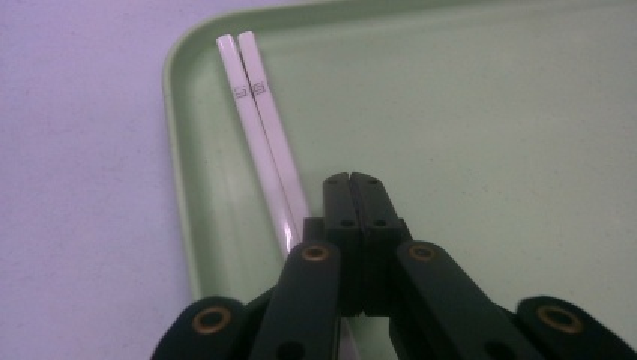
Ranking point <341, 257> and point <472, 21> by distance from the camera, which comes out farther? Point <472, 21>, I'd say.
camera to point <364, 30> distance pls Depth: 6.0 inches.
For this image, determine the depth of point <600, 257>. Close to 4.7 inches.
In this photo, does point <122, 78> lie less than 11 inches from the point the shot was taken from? yes
